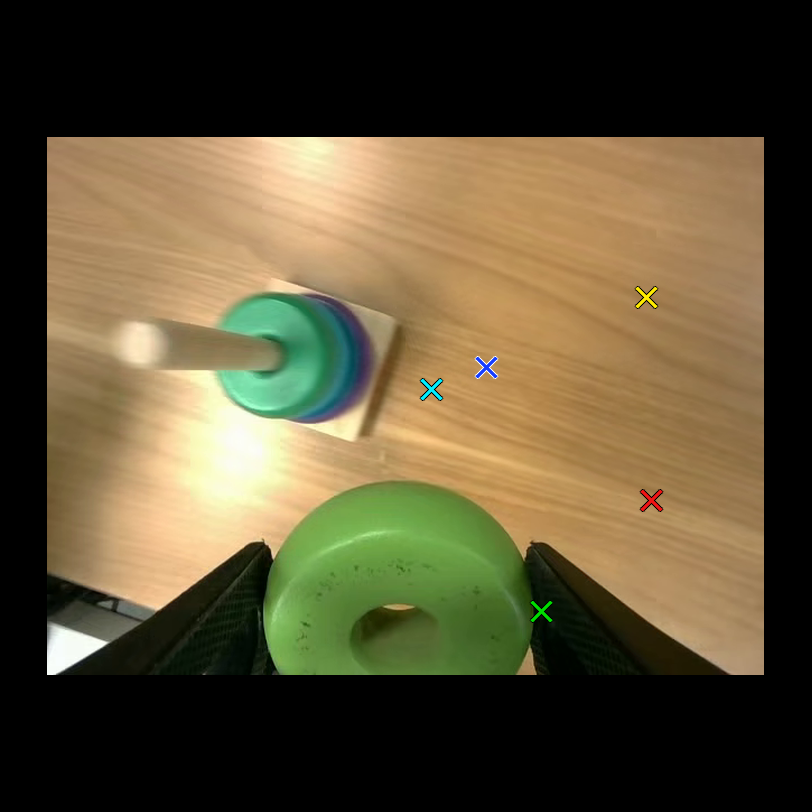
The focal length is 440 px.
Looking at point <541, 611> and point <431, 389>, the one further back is point <431, 389>.
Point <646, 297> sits 28 cm from the camera.
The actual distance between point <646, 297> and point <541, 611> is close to 26 cm.
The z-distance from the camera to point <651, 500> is 29 cm.
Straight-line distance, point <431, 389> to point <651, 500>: 17 cm.
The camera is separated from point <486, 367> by 29 cm.
